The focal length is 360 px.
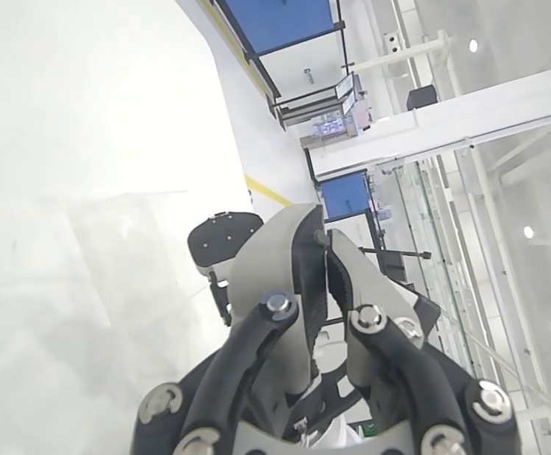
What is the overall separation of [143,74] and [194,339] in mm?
290

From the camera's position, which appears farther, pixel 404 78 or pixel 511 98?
pixel 404 78

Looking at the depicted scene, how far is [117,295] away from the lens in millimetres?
272

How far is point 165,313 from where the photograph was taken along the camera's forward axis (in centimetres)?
31.8

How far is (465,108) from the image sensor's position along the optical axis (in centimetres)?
311.5

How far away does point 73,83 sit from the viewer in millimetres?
290

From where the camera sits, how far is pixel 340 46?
3132 mm

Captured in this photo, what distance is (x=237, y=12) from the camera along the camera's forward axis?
2685mm

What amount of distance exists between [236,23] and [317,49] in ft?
2.636

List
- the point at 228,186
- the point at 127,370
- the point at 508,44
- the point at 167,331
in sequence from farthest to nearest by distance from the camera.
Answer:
the point at 508,44
the point at 228,186
the point at 167,331
the point at 127,370

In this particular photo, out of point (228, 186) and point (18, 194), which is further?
point (228, 186)

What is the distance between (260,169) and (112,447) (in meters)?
2.493

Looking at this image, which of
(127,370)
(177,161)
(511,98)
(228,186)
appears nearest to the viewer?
(127,370)

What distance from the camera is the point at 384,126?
3528mm

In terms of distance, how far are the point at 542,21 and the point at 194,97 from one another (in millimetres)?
4224

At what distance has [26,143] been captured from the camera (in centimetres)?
23.7

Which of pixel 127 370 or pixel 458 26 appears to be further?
pixel 458 26

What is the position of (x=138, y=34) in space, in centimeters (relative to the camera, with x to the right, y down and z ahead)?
(-15.1, -21.7, 40.2)

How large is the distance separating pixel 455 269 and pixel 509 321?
1.043 metres

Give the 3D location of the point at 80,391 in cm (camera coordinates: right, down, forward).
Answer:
(-11.8, 10.0, 22.3)

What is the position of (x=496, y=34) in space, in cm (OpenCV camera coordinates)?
(267.0, -234.8, 369.4)

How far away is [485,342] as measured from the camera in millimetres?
4734

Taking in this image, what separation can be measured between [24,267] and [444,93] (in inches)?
220.89
